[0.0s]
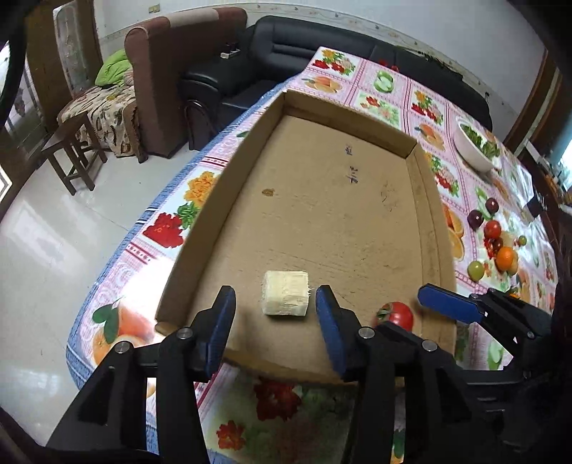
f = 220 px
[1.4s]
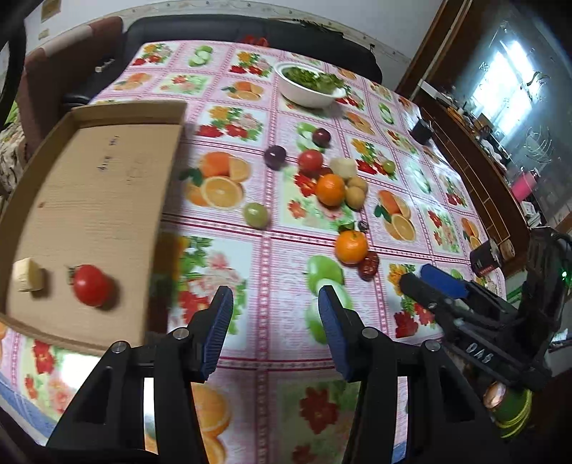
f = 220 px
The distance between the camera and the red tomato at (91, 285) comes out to 11.5 cm.
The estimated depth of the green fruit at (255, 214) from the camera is 20.3 cm.
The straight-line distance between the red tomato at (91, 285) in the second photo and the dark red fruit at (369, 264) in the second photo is 24.3 cm.
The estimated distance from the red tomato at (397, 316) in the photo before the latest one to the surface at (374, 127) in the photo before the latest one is 24.3 cm.
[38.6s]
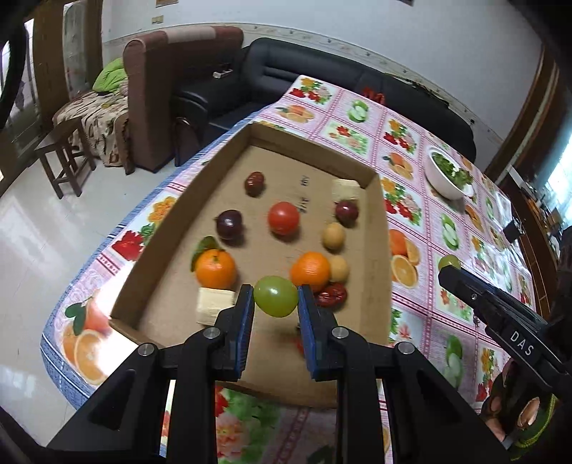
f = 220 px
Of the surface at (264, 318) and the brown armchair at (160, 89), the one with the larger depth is the brown armchair at (160, 89).
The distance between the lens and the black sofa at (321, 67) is 111.6 cm.
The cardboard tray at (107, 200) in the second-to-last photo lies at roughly 17.6 cm from the camera.
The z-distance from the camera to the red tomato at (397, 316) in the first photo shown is 12.4 cm.
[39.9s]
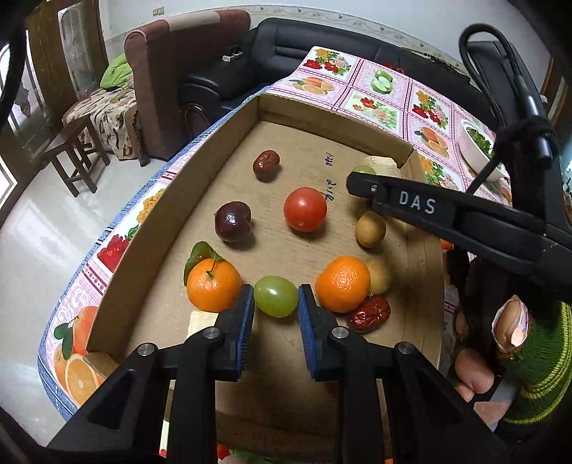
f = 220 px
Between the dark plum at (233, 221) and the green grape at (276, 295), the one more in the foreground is the green grape.
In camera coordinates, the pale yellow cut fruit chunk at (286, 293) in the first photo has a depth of 12.5 cm.
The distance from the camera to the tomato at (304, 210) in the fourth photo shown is 15.0 cm.
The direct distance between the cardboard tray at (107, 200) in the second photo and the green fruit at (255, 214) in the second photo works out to 15.7 cm.
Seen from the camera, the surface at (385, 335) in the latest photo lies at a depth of 13.4 cm.
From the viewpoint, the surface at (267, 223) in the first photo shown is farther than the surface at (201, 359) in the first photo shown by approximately 11.5 cm.
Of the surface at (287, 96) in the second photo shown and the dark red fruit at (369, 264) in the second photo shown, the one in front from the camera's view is the dark red fruit at (369, 264) in the second photo shown.
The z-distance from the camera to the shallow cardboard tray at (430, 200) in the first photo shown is 19.9 cm.
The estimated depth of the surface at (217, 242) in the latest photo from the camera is 16.0 cm.
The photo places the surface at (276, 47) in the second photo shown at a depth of 100.2 cm.
